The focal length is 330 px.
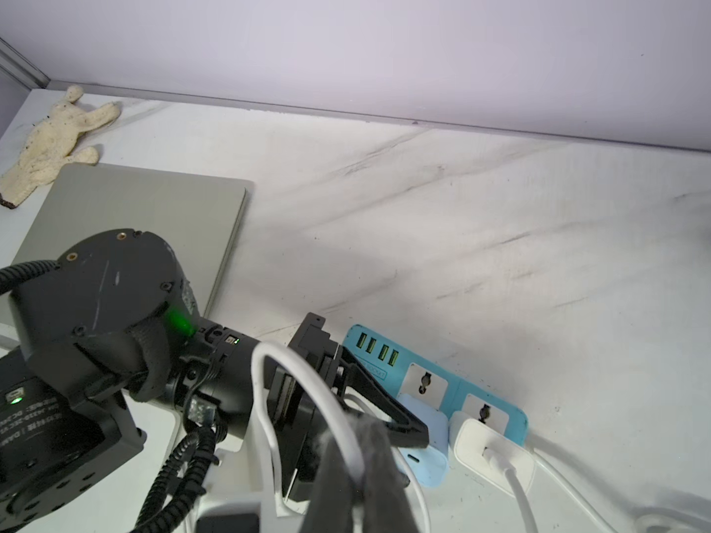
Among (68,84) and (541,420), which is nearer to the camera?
(541,420)

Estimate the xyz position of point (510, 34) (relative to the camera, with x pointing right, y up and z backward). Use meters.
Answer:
(0.141, 0.197, -0.297)

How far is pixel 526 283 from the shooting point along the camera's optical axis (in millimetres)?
317

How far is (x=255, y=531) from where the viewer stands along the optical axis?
13.9cm

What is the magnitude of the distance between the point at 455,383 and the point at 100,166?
540 mm

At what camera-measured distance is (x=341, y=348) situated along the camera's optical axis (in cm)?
24.2

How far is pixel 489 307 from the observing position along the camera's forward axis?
319 mm

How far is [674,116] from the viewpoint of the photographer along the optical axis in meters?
0.317

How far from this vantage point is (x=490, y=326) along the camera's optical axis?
0.313 m

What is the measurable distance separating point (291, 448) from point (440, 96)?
0.360 metres

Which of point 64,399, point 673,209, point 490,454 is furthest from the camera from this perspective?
point 673,209

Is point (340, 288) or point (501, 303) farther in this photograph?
point (340, 288)

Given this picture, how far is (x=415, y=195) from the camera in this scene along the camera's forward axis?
371mm

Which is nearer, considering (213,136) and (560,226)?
(560,226)

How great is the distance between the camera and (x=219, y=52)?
1.362ft

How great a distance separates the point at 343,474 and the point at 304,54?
41.5 centimetres

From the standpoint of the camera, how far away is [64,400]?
0.178 metres

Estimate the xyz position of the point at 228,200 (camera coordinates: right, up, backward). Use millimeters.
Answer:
(-156, 75, -403)

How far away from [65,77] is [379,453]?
0.787m

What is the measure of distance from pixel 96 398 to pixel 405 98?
15.24 inches

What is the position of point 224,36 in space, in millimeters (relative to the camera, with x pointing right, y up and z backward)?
(-159, 259, -392)

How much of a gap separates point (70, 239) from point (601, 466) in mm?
614

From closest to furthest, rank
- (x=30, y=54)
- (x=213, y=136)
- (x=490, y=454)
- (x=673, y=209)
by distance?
(x=490, y=454), (x=673, y=209), (x=213, y=136), (x=30, y=54)
